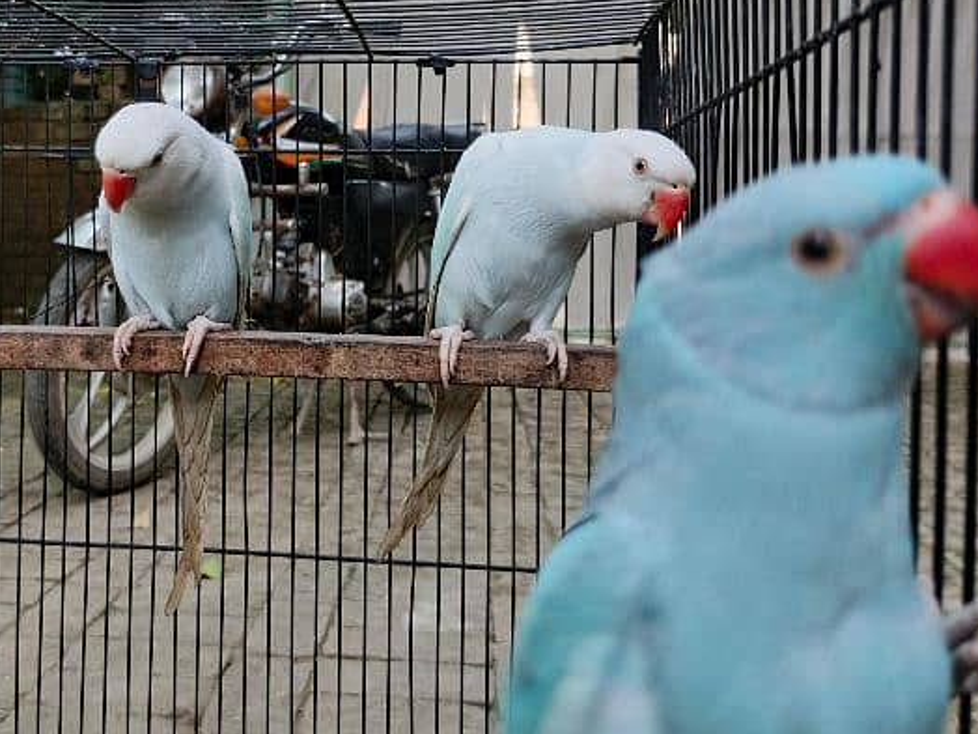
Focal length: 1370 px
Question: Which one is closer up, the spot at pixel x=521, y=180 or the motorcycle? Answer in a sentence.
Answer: Of the spot at pixel x=521, y=180 and the motorcycle, the camera is closer to the spot at pixel x=521, y=180.

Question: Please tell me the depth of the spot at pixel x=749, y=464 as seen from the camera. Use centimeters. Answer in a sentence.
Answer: Relative to the camera, the spot at pixel x=749, y=464 sits at a depth of 112.2 centimetres.

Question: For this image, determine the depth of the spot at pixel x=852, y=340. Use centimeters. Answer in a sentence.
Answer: The spot at pixel x=852, y=340 has a depth from the camera of 111.7 centimetres.

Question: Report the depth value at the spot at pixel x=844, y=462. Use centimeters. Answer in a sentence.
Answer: Measured from the camera, the spot at pixel x=844, y=462 is 111.7 centimetres away.

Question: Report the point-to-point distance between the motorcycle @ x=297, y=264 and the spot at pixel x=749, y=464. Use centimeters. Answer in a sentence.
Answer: The direct distance between the motorcycle @ x=297, y=264 and the spot at pixel x=749, y=464 works out to 271.6 centimetres.

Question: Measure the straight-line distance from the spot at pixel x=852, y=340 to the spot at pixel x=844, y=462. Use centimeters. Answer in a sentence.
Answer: As the crow flies, the spot at pixel x=852, y=340 to the spot at pixel x=844, y=462 is 9.9 centimetres.

